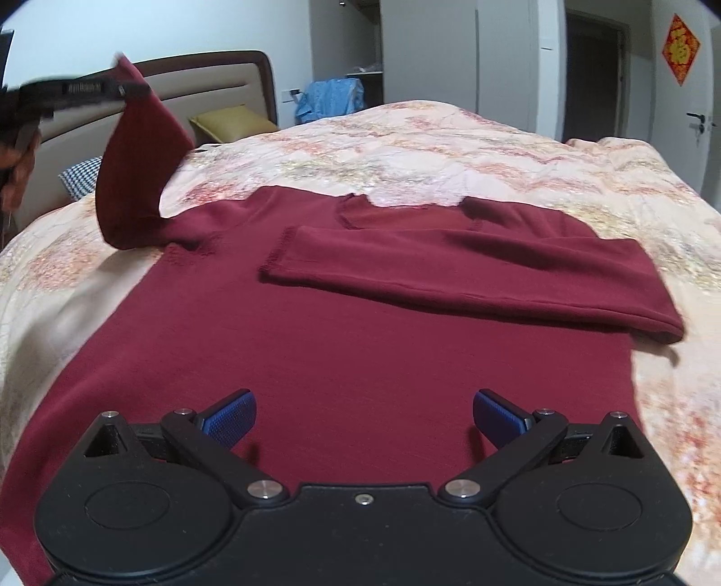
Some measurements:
### Is it more than 19 cm from the camera to the spot at (80,275)? True or false?
true

### Checking: how far is the spot at (514,456) from my camera right now? In cm, please. Number only.
6.6

### How far from the camera would you say the spot at (595,89) is? In cm, please. Number only.
250.3

